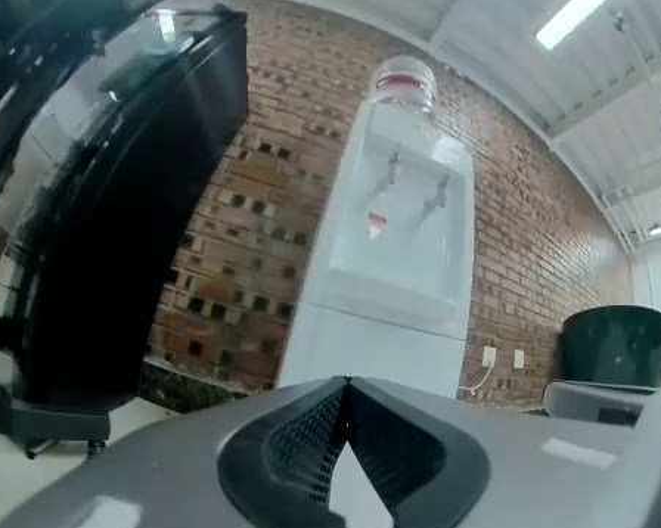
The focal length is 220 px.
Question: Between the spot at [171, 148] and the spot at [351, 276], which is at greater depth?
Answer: The spot at [171, 148]

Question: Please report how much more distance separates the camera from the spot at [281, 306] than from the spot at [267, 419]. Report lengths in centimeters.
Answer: Approximately 59.3 centimeters

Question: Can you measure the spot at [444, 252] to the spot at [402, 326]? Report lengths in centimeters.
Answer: Approximately 18.1 centimeters

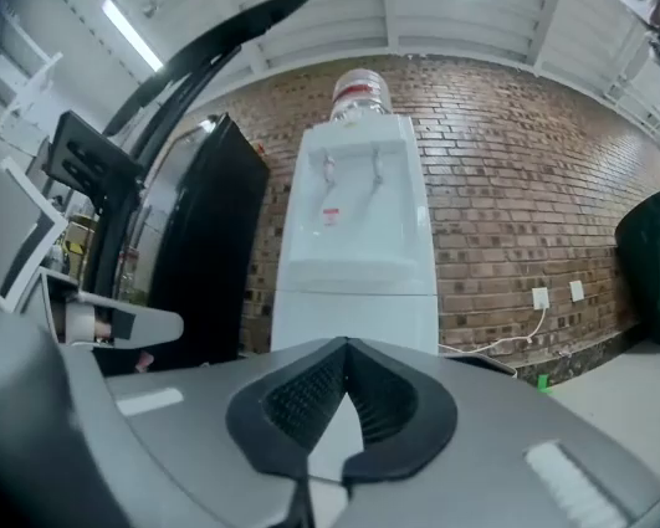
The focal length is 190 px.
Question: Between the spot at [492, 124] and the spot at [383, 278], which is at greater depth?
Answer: The spot at [492, 124]

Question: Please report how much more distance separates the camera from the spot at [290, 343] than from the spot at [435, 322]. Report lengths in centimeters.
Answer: Approximately 6.0 centimeters

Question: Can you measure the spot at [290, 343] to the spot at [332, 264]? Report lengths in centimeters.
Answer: Approximately 16.3 centimeters

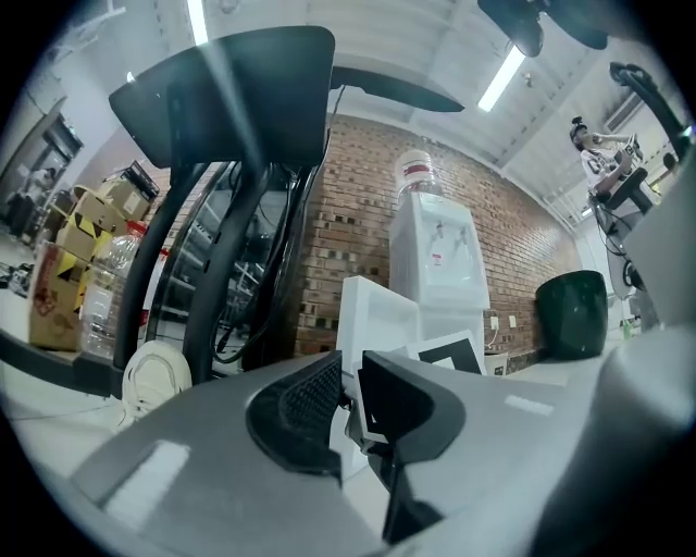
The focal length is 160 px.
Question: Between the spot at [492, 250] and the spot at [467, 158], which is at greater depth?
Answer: The spot at [467, 158]

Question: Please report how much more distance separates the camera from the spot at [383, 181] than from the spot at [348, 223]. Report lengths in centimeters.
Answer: Approximately 16.6 centimeters

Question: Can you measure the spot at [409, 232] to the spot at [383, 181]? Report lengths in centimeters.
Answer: Approximately 75.7 centimeters

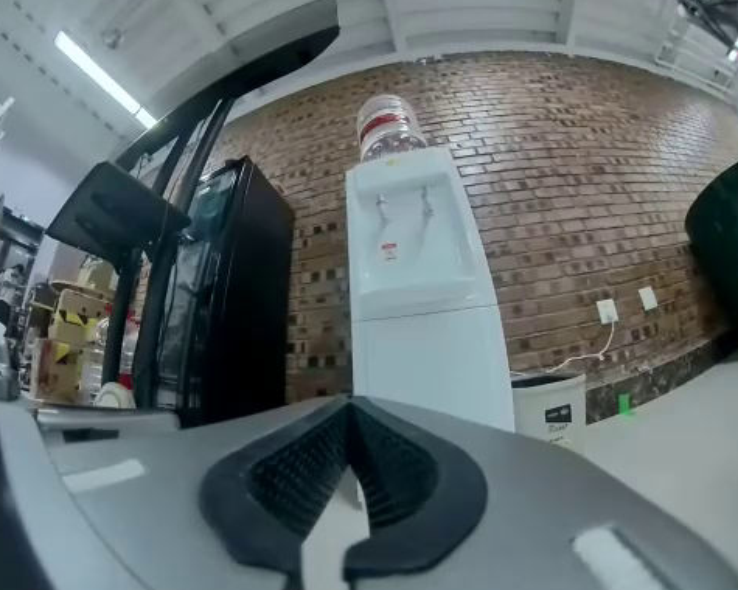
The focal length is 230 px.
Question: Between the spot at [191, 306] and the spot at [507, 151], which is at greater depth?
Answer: The spot at [507, 151]

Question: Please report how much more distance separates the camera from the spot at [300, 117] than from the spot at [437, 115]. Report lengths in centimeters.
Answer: Approximately 27.4 centimeters

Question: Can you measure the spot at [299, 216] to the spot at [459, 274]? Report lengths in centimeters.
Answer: Approximately 88.4 centimeters

